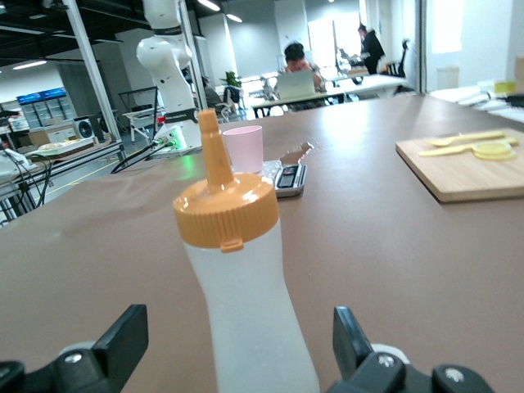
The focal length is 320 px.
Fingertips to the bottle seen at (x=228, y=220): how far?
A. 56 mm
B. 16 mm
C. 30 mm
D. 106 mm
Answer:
A. 56 mm
